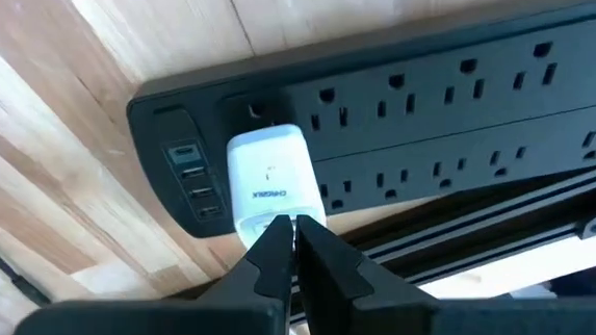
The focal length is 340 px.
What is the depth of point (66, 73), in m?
0.165
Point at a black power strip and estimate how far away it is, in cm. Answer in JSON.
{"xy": [430, 100], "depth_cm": 15.7}
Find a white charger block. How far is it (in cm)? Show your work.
Position in the image: (271, 188)
Endpoints: (231, 195), (313, 172)
Size in the image = sqrt((313 - 231)**2 + (195 - 172)**2) = 85 px
Real size ~ 3.4 cm
Depth = focal length * real size / size in the image = 340 * 3.4 / 85 = 13.6 cm
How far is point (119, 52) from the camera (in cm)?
16.2
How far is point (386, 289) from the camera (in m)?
0.061
